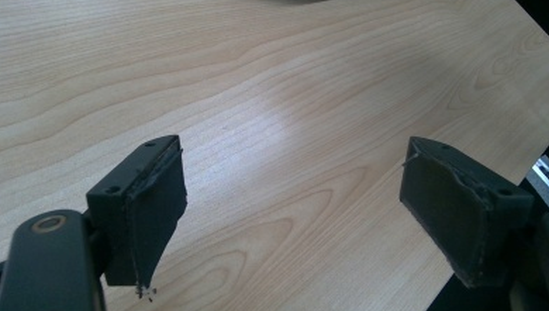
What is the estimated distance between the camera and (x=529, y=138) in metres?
0.349

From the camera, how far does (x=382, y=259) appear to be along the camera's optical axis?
20.6cm

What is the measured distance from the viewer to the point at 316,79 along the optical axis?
25.5 centimetres

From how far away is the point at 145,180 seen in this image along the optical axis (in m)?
0.082

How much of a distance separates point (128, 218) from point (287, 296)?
125mm

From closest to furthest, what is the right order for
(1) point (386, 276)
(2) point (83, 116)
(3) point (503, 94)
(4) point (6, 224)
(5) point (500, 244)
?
1. (5) point (500, 244)
2. (4) point (6, 224)
3. (2) point (83, 116)
4. (1) point (386, 276)
5. (3) point (503, 94)

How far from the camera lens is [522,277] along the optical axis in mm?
66

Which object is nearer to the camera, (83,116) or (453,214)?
(453,214)

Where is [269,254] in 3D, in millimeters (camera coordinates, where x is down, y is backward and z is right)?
(58, -178, -3)

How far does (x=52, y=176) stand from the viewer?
0.154 meters

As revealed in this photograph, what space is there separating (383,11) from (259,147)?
0.245 metres

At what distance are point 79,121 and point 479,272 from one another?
193mm

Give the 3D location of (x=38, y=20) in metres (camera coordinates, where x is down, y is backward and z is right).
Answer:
(-0.084, -0.187, -0.146)

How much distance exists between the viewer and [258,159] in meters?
0.202

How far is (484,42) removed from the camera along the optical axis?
1.336 ft

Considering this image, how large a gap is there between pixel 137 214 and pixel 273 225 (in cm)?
11.9

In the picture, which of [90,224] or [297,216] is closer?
[90,224]

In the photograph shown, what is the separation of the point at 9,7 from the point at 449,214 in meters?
0.254

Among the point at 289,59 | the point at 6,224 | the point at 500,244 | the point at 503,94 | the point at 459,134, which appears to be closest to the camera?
the point at 500,244

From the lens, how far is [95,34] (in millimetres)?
197

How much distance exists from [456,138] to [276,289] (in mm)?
233

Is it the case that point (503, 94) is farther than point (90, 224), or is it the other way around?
point (503, 94)

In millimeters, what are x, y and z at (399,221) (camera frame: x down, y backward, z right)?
(49, -225, 92)
